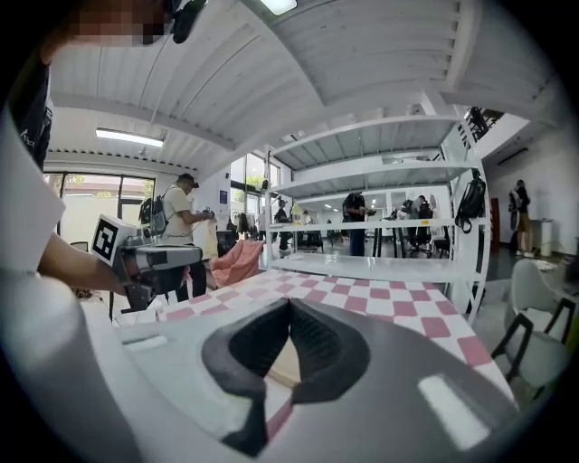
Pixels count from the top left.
Query: Please tell me the depth of the spot at pixel (319, 183) as seen from the camera. In metres, please. Answer in a sentence.
Result: The distance between the lens and the spot at pixel (319, 183) is 1.31 m.
Query: Distance from camera: which is greater, the spot at pixel (306, 184) or the spot at pixel (357, 195)? Answer in a sentence.
Result: Between the spot at pixel (357, 195) and the spot at pixel (306, 184), the one that lies farther from the camera is the spot at pixel (357, 195).
Query: The spot at pixel (364, 264) — depth (metres)? Answer in a sentence.
Result: The camera depth at the spot at pixel (364, 264) is 1.22 m.
Query: Length of the straight line joining the spot at pixel (333, 186) and the spot at pixel (306, 184) (metres)? Answer in a sentence.
Result: A string stretched from the spot at pixel (333, 186) to the spot at pixel (306, 184) would measure 0.37 m.
Query: Depth-wise, the spot at pixel (333, 186) or the spot at pixel (394, 267): which comes first? Answer in a sentence.
Result: Of the two, the spot at pixel (333, 186) and the spot at pixel (394, 267), the one nearest the camera is the spot at pixel (394, 267).
